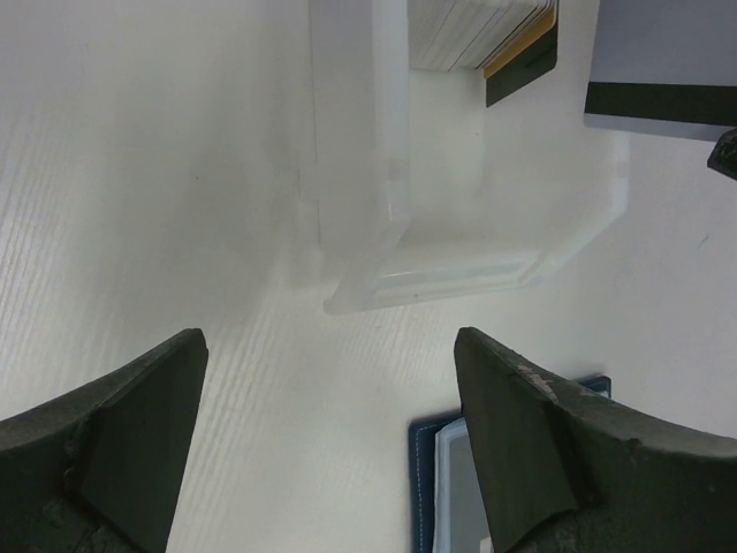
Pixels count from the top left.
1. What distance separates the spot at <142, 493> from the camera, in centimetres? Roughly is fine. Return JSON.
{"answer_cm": 10}
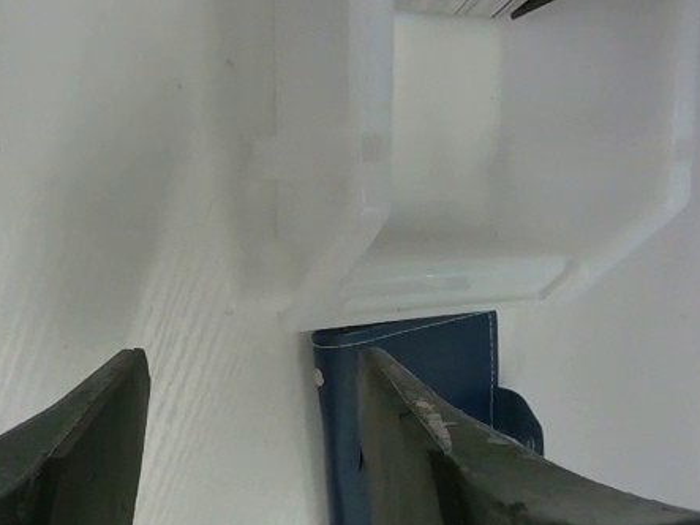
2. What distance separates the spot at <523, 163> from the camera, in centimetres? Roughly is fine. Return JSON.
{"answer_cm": 29}
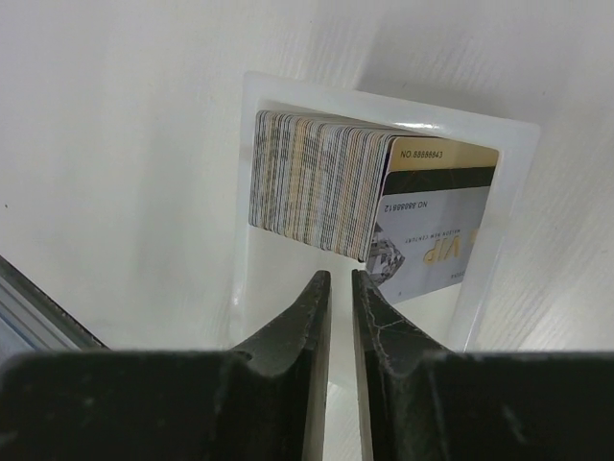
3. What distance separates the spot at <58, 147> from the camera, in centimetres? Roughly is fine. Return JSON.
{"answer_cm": 40}
